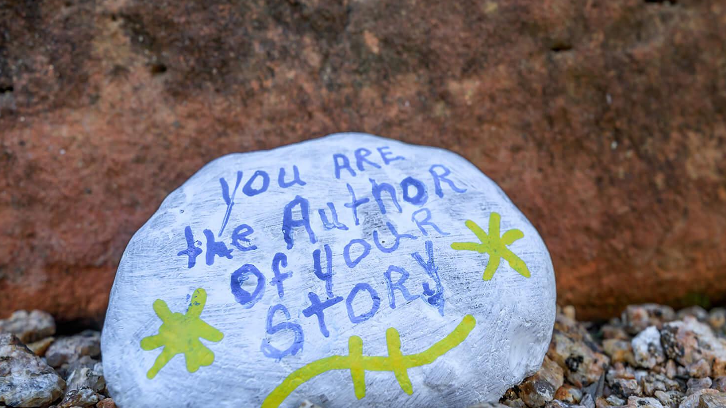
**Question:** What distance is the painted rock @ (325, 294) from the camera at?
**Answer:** Somewhere near 0.162 meters.

